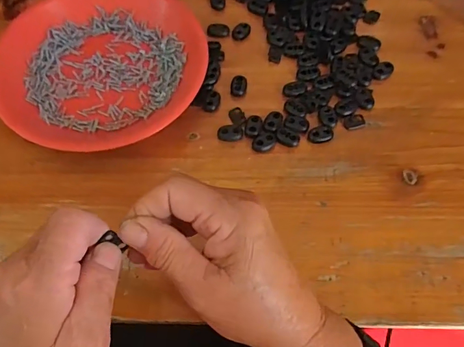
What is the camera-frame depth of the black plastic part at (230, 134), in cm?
35.9
